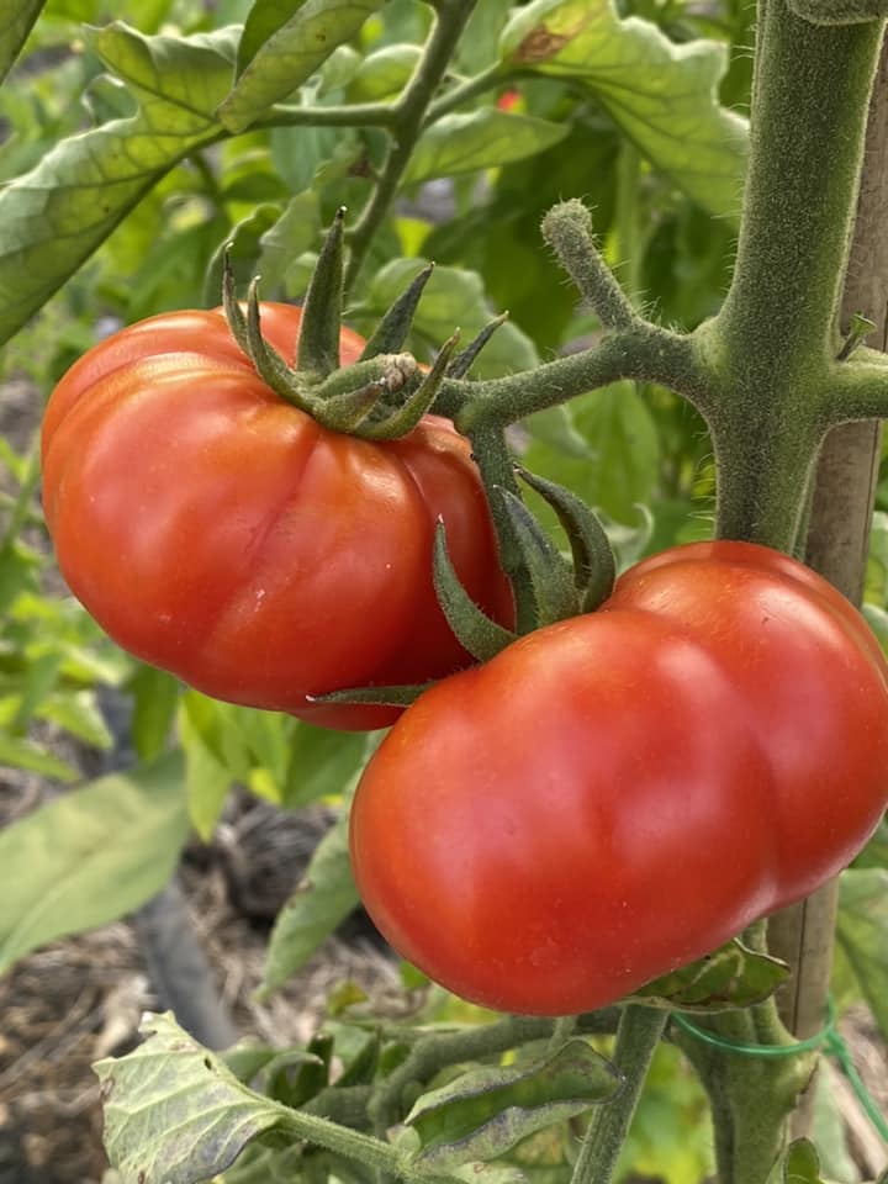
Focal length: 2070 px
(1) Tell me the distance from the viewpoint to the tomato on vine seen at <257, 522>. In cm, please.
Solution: 35
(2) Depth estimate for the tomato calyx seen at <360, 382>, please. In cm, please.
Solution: 36
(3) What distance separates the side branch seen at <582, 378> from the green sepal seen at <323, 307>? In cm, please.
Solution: 5
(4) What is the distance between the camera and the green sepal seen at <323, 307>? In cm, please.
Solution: 37
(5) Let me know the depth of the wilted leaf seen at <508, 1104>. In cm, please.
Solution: 38
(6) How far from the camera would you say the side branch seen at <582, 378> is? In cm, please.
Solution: 36
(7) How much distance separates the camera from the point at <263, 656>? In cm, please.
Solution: 35
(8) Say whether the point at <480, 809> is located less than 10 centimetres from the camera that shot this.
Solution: No.
